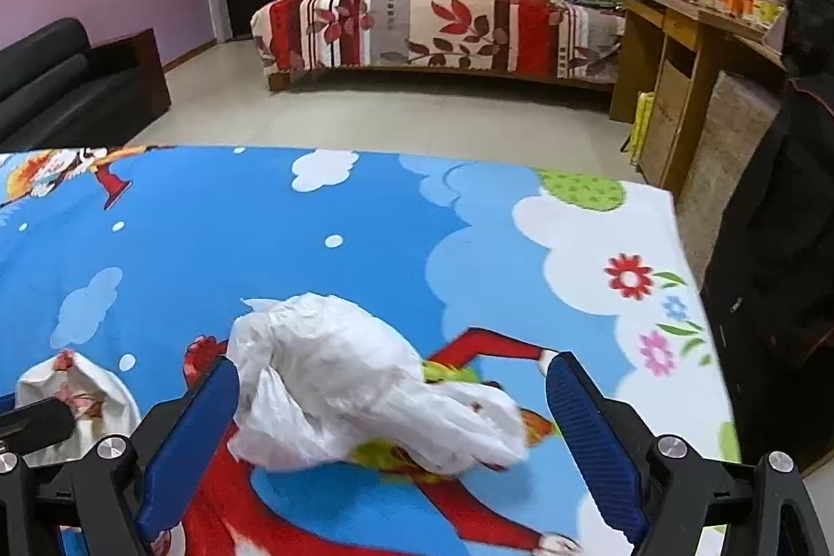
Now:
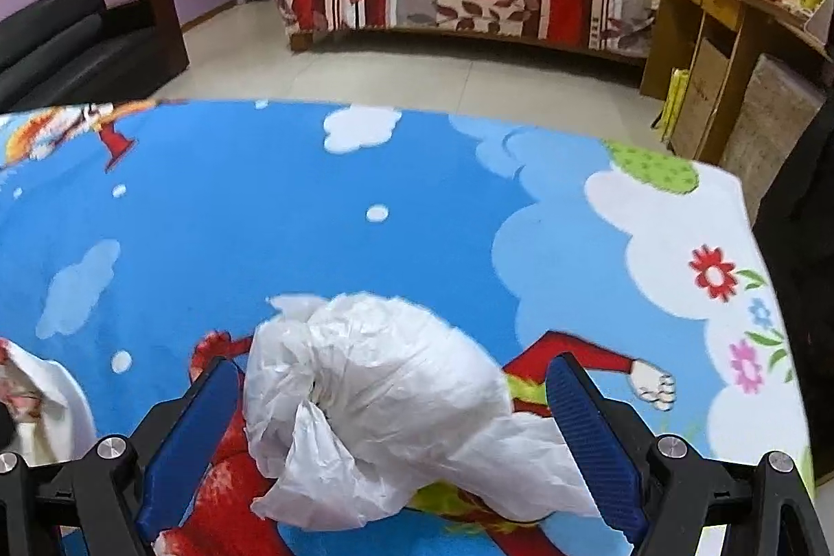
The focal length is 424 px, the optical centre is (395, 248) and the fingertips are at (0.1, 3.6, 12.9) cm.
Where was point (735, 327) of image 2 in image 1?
[647, 320]
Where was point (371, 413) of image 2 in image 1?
[312, 373]
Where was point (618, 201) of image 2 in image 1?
[543, 220]
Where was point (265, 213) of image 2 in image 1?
[242, 242]
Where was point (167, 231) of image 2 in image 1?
[160, 259]
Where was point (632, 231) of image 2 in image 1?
[552, 245]
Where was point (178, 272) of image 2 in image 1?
[171, 291]
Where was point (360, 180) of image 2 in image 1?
[322, 214]
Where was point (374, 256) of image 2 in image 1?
[329, 271]
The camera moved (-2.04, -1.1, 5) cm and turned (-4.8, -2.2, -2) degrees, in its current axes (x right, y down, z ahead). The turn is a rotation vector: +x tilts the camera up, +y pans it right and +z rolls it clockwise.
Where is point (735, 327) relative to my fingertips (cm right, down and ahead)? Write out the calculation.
Same point in image 1: (647, 320)
Lens distortion: too large to triangulate
Depth by eye ≈ 16.8 cm
Right of the camera ≈ 18.1 cm
Down from the camera ≈ 4.2 cm
Offset = (right, down, depth) - fingertips = (18.1, 4.2, 16.8) - (0.1, 3.6, 12.9) = (18.0, 0.6, 3.9) cm
Would the fingertips close on that exact spot? no
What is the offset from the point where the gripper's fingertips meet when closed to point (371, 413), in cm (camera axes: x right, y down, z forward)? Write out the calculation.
Same point in image 1: (312, 373)
Lens distortion: small
With the camera's turn undone = (312, 373) rotated by (4.8, 2.2, 2) degrees = (327, 332)
Shift in y = 332 - 413 = -81 px
Pixels from centre = 332 - 248 = 84 px
Depth = (focal length × move down - pixels from centre × move ahead) / shift = (424 × (-1.1) - 84 × 5) / (-81) = (-466.4 - 420) / (-81) = -886.4 / (-81) = 10.9 cm
Right of the camera ≈ -0.6 cm
Down from the camera ≈ 4.5 cm
Offset = (right, down, depth) - fingertips = (-0.6, 4.5, 10.9) - (0.1, 3.6, 12.9) = (-0.7, 0.9, -2.0) cm
Would the fingertips close on that exact spot? yes
